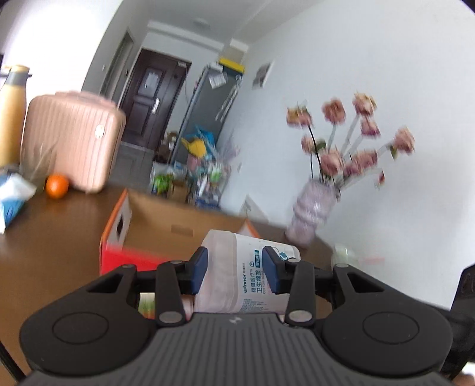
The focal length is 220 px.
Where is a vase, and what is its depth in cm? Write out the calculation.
Location: (311, 214)
Edge pixels: (293, 204), (324, 221)
Size in pixels = sqrt((324 - 293)**2 + (221 - 204)**2) = 35 px
True size ~ 12.9 cm
Depth = focal length * true size / size in pixels = 220 * 12.9 / 35 = 81.1 cm
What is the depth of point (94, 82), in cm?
223.8
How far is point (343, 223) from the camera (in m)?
0.867
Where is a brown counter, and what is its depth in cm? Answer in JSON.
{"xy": [50, 237], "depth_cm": 30.6}
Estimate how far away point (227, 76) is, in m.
2.812
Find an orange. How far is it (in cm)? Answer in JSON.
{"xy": [57, 186], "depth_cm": 40.5}
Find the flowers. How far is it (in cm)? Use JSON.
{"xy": [366, 159], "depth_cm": 59.3}
